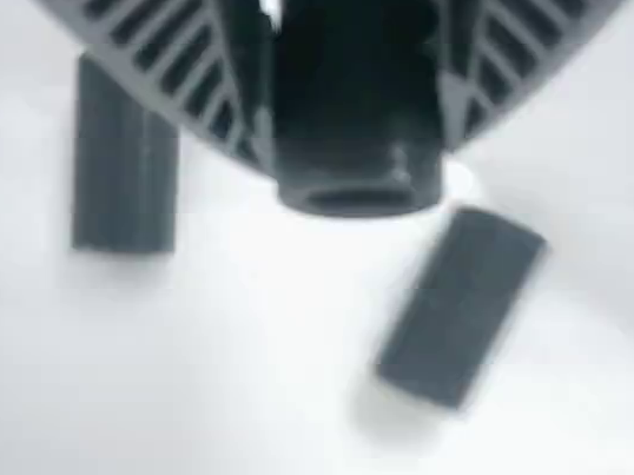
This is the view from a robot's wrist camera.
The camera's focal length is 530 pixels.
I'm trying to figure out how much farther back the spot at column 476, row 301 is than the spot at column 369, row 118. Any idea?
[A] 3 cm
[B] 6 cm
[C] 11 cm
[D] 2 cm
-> [B]
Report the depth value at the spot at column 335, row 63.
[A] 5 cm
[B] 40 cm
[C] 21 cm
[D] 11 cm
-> [D]
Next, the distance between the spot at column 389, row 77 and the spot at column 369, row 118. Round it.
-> 1 cm
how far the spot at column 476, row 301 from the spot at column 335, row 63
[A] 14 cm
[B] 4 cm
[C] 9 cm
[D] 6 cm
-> [C]
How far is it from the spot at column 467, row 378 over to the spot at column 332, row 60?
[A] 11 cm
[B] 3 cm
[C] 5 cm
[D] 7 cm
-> [A]
